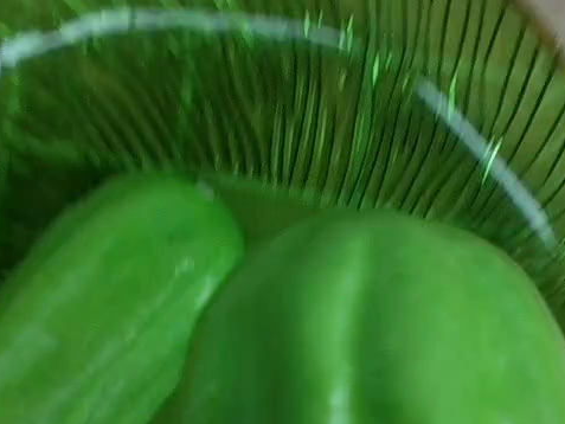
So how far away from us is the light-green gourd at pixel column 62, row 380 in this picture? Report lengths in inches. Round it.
~10 inches
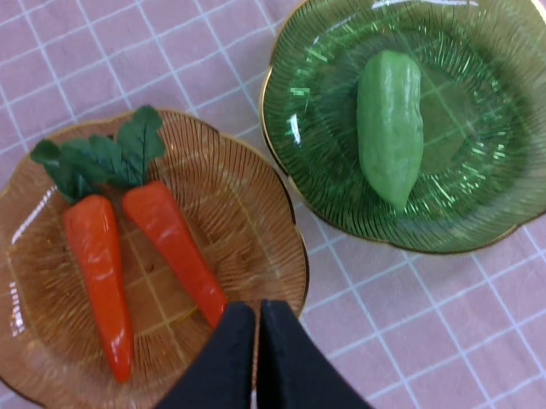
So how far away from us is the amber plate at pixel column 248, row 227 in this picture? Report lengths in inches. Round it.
~16 inches
